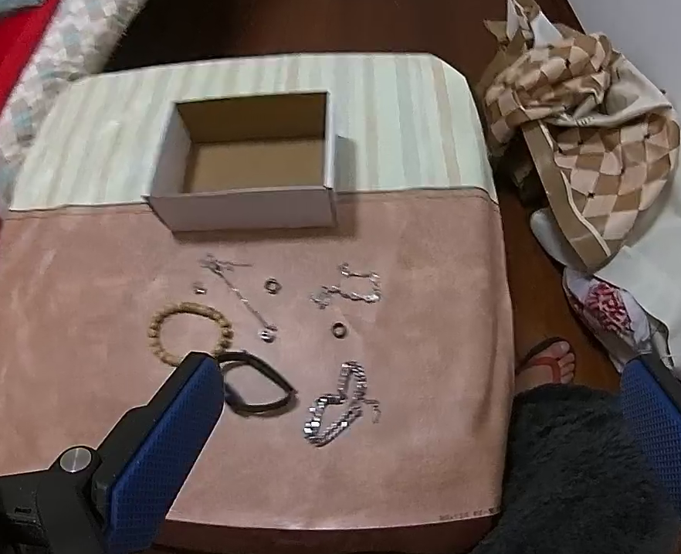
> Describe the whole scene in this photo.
Several pieces of jewelry, including bracelets, rings and chains, are spread on a table covered with pink and striped cloth, with an empty open box behind them. Two blue and black gripper jaws reach in from the lower left and the right edge. A checkered brown and cream item sits at the upper right, and a foot in a red flip-flop is visible beside the table.
> I want to know how far the checkered bag at column 587, row 136 is from the open white cardboard box at column 246, row 207. Measure in mm. No need to be exact. Answer in JSON.
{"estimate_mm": 693}
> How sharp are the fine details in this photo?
Somewhat soft and grainy
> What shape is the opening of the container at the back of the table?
Rectangular
> What's the distance to the open white cardboard box at column 246, row 207 from the camera position (mm)? No need to be exact. Answer in JSON.
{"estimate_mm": 446}
